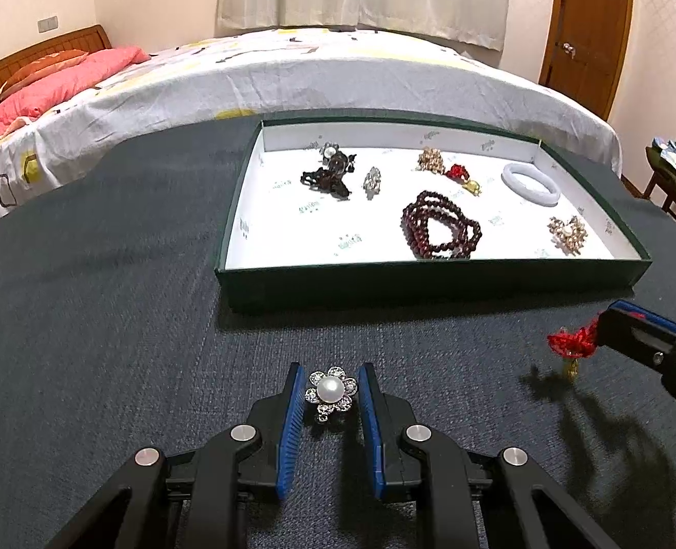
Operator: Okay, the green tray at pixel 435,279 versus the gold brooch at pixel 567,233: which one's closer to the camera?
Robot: the green tray
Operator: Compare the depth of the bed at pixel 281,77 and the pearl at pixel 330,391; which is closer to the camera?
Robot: the pearl
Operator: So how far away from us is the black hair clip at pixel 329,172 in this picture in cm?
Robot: 24.0 cm
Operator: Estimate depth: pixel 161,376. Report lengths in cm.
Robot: 13.5 cm
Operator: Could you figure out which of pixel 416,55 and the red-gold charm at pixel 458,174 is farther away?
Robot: pixel 416,55
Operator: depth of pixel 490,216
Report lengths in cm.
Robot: 23.4 cm
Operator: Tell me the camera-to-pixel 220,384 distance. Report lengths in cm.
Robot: 13.6 cm
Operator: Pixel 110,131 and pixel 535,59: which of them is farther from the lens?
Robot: pixel 535,59
